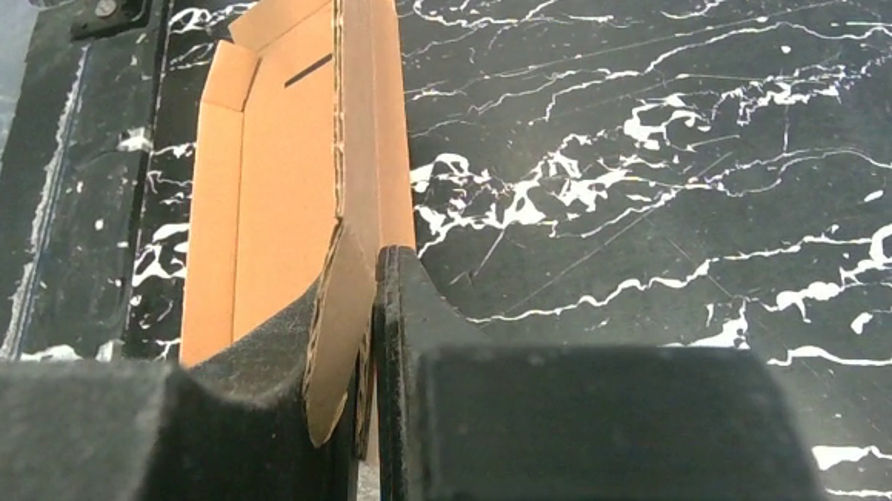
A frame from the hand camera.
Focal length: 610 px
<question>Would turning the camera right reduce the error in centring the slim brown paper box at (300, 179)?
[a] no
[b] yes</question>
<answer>a</answer>
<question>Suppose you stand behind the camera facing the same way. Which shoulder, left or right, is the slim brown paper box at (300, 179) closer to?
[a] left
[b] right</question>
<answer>a</answer>
